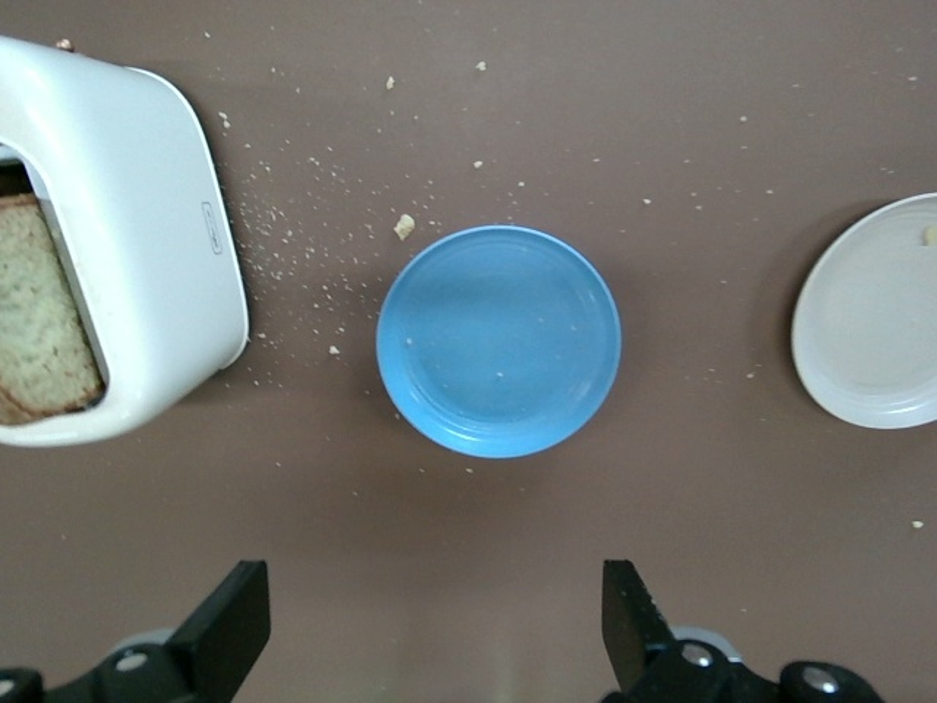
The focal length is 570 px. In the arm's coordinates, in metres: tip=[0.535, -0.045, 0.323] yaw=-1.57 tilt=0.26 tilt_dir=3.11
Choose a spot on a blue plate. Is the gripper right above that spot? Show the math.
Blue plate: at (499, 328)
Going straight down, the gripper lands at: (463, 299)
Error right in the picture ~ 0.030 m
Error up in the picture ~ -0.027 m
Picture right, in the arm's axes = (cos(yaw), sin(yaw)) = (cos(-1.57), sin(-1.57)) = (0.001, -1.000)
Picture up, in the arm's axes = (-sin(yaw), cos(yaw)) = (1.000, 0.001)
Move = error right * picture right + error up * picture up = 0.030 * (0.001, -1.000) + (-0.027) * (1.000, 0.001) = (-0.027, -0.030) m
Goal = tip + move = (0.535, -0.045) + (-0.027, -0.030) = (0.508, -0.075) m
Distance to move = sqrt((-0.027)**2 + (-0.030)**2) = 0.040 m
Lined up (within 0.02 m)? 0.040 >= 0.02, so no
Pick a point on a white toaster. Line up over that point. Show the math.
White toaster: at (109, 142)
Going straight down, the gripper lands at: (463, 299)
Error right in the picture ~ -0.188 m
Error up in the picture ~ 0.124 m
Picture right, in the arm's axes = (cos(yaw), sin(yaw)) = (cos(-1.57), sin(-1.57)) = (0.001, -1.000)
Picture up, in the arm's axes = (-sin(yaw), cos(yaw)) = (1.000, 0.001)
Move = error right * picture right + error up * picture up = -0.188 * (0.001, -1.000) + 0.124 * (1.000, 0.001) = (0.124, 0.188) m
Goal = tip + move = (0.535, -0.045) + (0.124, 0.188) = (0.659, 0.143) m
Distance to move = sqrt(0.124**2 + 0.188**2) = 0.225 m
Lined up before the move (within 0.02 m)? 0.225 >= 0.02, so no
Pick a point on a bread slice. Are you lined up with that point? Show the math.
Bread slice: at (50, 377)
Going straight down, the gripper lands at: (463, 299)
Error right in the picture ~ -0.212 m
Error up in the picture ~ 0.009 m (measured in the arm's xy plane; from this camera angle, the point appears below the landing spot)
Picture right, in the arm's axes = (cos(yaw), sin(yaw)) = (cos(-1.57), sin(-1.57)) = (0.001, -1.000)
Picture up, in the arm's axes = (-sin(yaw), cos(yaw)) = (1.000, 0.001)
Move = error right * picture right + error up * picture up = -0.212 * (0.001, -1.000) + 0.009 * (1.000, 0.001) = (0.009, 0.212) m
Goal = tip + move = (0.535, -0.045) + (0.009, 0.212) = (0.544, 0.167) m
Distance to move = sqrt(0.009**2 + 0.212**2) = 0.212 m
Lined up (within 0.02 m)? 0.212 >= 0.02, so no
